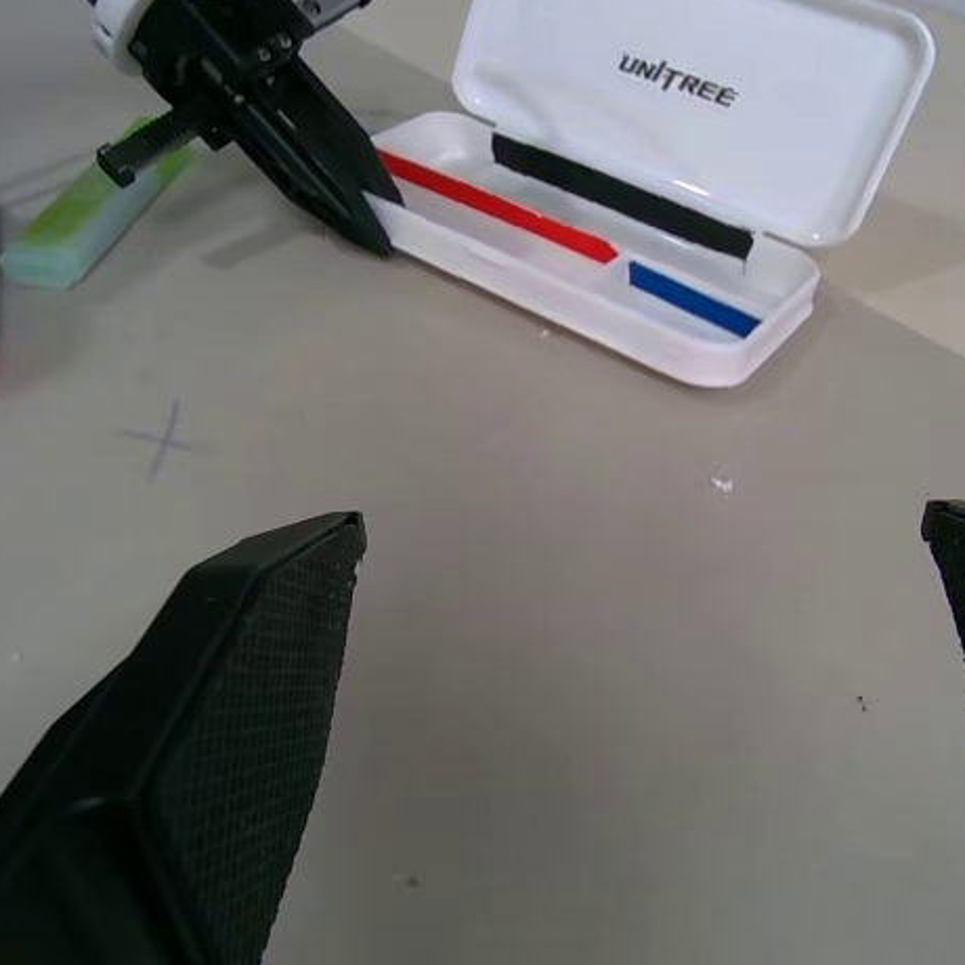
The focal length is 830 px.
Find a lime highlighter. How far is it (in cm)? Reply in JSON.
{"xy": [93, 215], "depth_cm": 30.2}
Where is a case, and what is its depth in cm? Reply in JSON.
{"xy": [735, 93], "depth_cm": 29.9}
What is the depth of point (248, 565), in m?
0.07
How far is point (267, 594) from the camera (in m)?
0.07
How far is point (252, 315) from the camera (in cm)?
28.0
